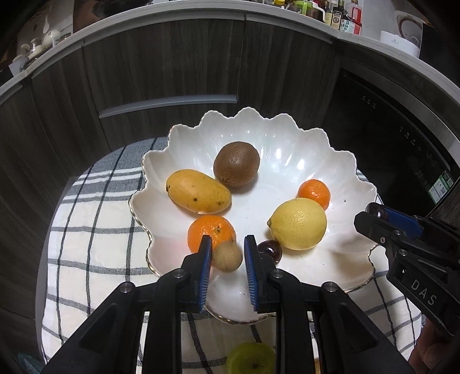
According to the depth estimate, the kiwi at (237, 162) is 20.6 centimetres from the camera.
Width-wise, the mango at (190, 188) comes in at 4.5 centimetres.
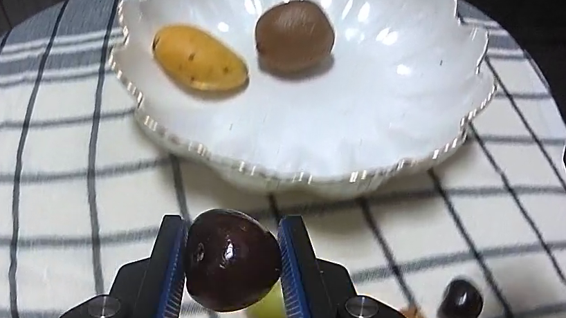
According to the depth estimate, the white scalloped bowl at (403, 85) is 33.6 centimetres from the camera.
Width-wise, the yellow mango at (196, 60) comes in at 4.3 centimetres.
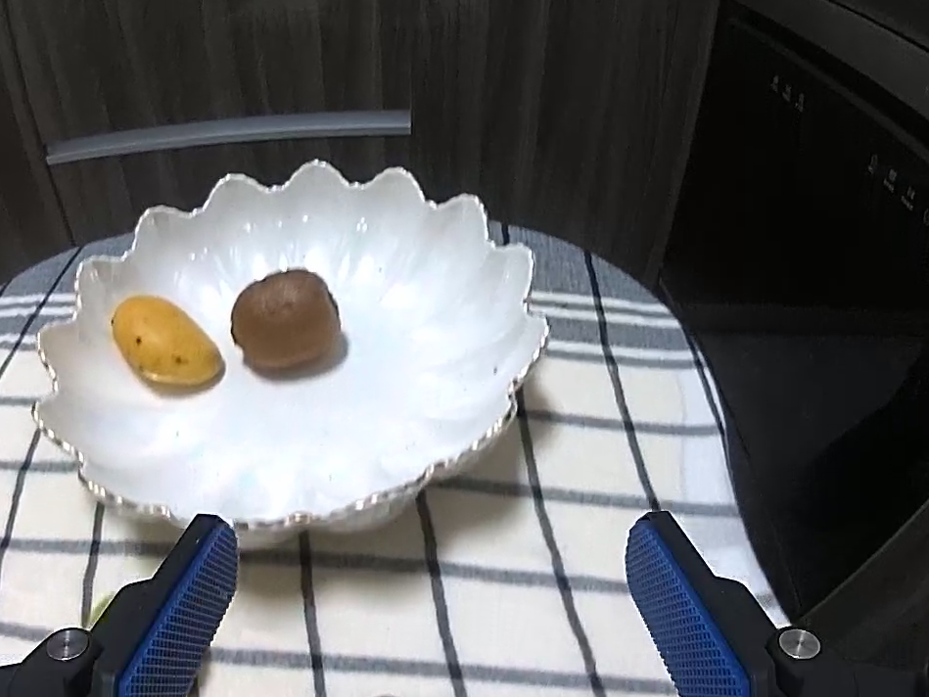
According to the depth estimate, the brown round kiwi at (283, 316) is 33.2 centimetres from the camera.
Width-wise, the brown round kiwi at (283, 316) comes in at 6.4 centimetres.
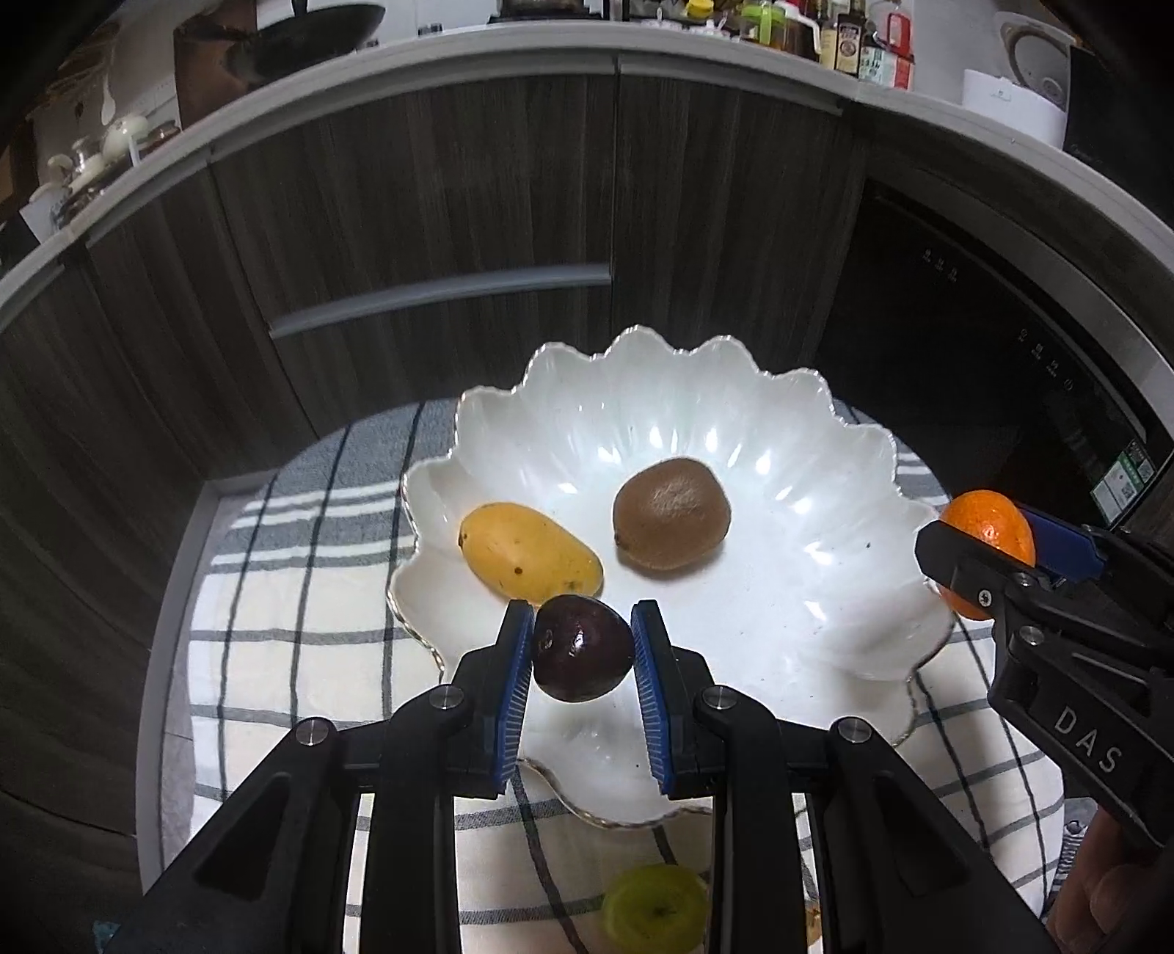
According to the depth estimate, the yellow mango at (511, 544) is 21.6 centimetres from the camera.
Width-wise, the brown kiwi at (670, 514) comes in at 6.3 centimetres.
